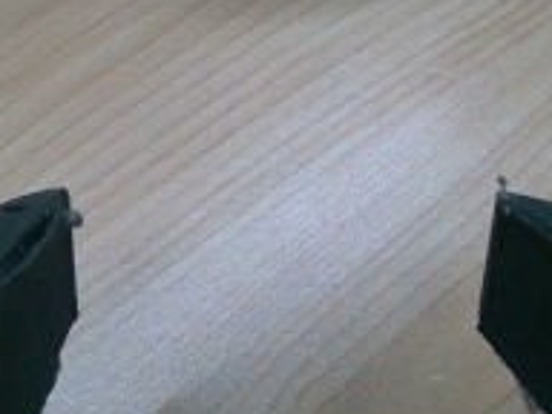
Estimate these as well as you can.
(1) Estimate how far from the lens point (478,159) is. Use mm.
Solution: around 157 millimetres
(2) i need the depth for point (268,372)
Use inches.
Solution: around 5 inches
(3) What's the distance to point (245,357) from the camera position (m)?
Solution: around 0.13 metres
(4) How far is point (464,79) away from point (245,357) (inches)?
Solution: around 4 inches
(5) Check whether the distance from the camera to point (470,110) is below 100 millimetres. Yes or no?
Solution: no
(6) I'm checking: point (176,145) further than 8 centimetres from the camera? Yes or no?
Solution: yes
